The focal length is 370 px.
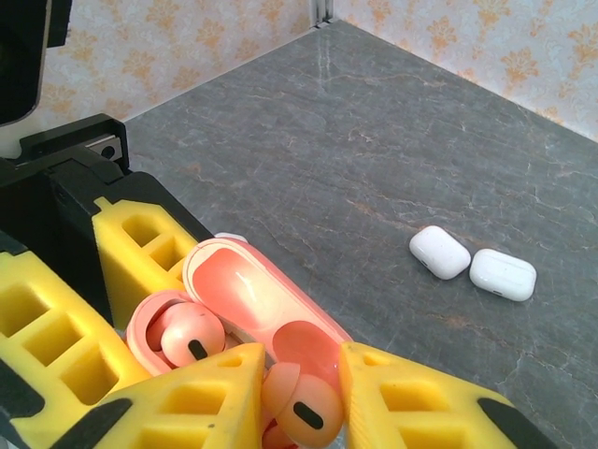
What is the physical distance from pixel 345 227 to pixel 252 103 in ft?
0.937

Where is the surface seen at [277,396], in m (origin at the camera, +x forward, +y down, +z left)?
(0.081, 0.039, 0.006)

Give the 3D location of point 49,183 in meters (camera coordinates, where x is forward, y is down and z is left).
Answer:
(0.112, -0.012, 0.078)

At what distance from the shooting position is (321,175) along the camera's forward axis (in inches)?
19.06

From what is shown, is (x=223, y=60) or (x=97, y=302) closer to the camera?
(x=97, y=302)

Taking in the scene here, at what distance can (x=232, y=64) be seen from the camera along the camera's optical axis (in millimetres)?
743

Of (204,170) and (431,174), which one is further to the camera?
(204,170)

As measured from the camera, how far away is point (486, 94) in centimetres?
56.2

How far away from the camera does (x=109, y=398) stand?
0.211 ft

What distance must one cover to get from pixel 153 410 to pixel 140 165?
0.518 m

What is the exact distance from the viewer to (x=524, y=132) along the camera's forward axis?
50.6cm

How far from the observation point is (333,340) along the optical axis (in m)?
0.095

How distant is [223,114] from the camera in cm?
57.8

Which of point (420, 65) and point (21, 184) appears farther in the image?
point (420, 65)

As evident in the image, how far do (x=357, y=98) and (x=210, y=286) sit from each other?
1.752 ft

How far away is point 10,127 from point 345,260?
1.086 ft

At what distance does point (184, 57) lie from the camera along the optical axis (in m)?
0.670

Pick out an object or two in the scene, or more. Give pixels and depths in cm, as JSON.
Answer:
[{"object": "worktop", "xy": [374, 140], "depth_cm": 51.6}]
